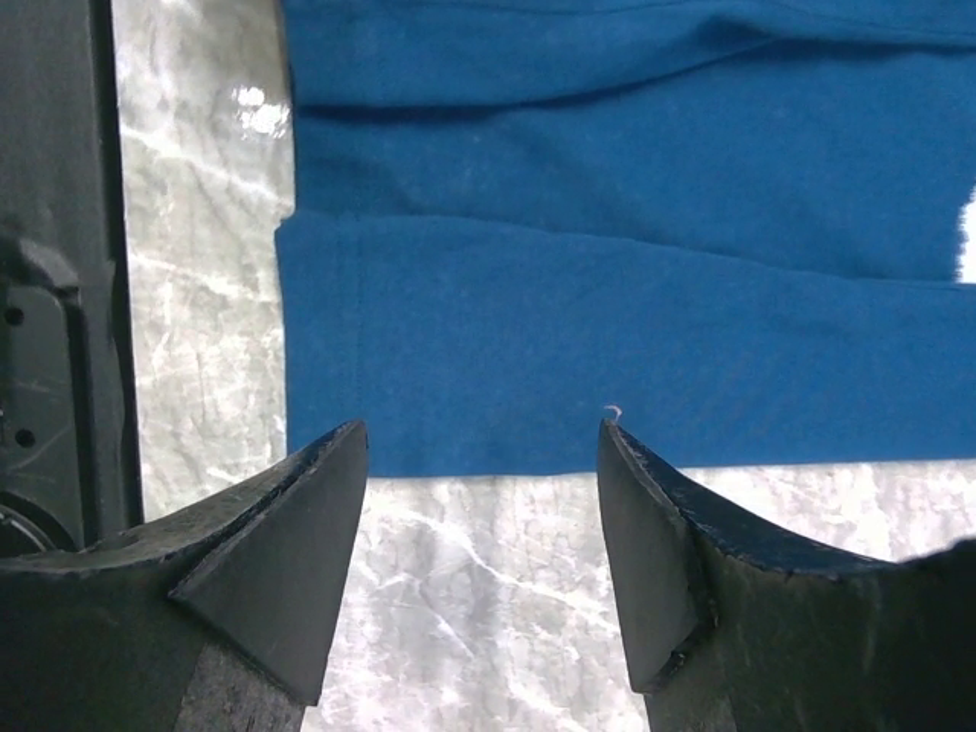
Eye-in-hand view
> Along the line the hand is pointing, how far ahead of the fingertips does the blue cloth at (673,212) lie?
~103 millimetres
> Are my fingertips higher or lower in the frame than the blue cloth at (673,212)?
lower
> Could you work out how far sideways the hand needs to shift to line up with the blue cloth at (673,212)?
68 millimetres to the right
